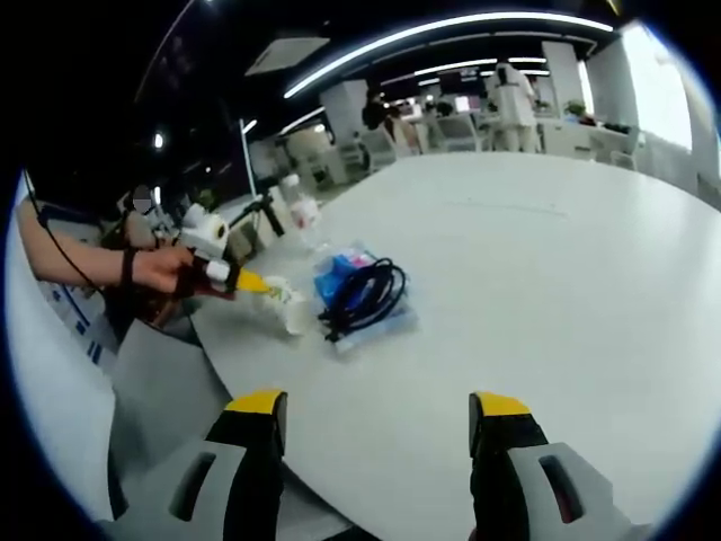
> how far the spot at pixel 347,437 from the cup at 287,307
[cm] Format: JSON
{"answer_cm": 19.0}
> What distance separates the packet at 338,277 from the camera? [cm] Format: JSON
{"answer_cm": 37.6}
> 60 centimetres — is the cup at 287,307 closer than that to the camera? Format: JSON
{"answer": true}
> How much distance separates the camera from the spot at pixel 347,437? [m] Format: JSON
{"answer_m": 0.195}
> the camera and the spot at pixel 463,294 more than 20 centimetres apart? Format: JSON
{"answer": true}
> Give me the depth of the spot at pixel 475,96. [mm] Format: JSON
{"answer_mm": 2217}
